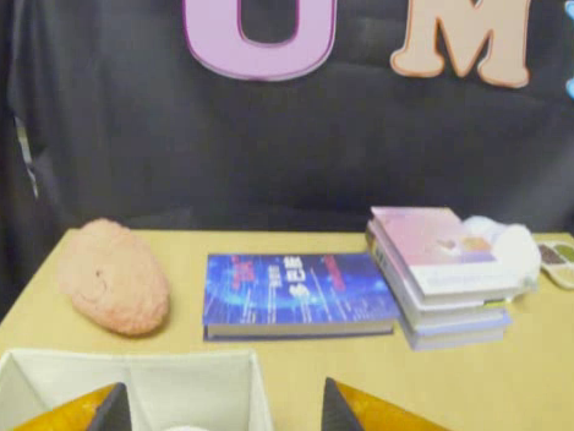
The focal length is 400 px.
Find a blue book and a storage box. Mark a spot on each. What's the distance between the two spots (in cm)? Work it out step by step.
Blue book: pixel (318, 294), depth: about 52.2 cm
Storage box: pixel (187, 388), depth: about 28.5 cm
Difference across the image: about 15.4 cm
Depth difference = 52.2 - 28.5 = 23.7 cm
Distance = sqrt(difference across the image^2 + depth difference^2) = sqrt(15.4^2 + 23.7^2) = 28.3 cm
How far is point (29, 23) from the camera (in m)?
0.594
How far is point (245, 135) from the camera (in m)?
0.744
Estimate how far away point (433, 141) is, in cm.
72.5
